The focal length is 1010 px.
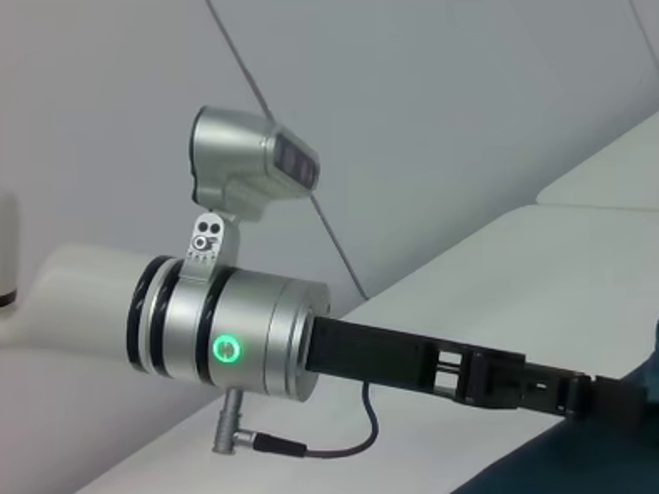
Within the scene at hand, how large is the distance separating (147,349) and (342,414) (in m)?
0.276

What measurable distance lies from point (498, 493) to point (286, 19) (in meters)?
0.530

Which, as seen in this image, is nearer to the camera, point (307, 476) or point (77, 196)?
point (307, 476)

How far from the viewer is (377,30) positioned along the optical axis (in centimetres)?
92.1

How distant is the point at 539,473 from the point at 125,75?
0.520 m

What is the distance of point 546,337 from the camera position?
0.666m

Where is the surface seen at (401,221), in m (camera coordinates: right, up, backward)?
(0.068, 0.025, -0.961)

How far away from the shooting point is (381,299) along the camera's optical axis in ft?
2.970

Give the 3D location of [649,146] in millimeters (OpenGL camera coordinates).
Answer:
(294, 92, -912)

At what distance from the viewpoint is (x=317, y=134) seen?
92.3cm

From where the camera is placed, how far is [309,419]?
2.448 feet

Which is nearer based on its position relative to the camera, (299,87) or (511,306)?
(511,306)

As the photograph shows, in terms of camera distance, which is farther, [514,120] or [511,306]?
[514,120]

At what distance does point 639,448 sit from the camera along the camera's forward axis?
0.480m

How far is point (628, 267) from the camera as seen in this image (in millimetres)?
700

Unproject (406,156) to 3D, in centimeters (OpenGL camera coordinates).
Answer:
(7.3, 8.6, -95.2)

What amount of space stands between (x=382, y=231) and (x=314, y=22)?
205 mm

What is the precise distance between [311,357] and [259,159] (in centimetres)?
9.5

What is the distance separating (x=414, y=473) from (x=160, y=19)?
1.504ft

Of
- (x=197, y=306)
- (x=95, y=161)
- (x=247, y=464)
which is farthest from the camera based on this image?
(x=95, y=161)

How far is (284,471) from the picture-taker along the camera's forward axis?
0.687 m

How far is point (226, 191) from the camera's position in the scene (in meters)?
0.485

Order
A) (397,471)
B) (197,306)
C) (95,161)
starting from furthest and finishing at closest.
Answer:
1. (95,161)
2. (397,471)
3. (197,306)
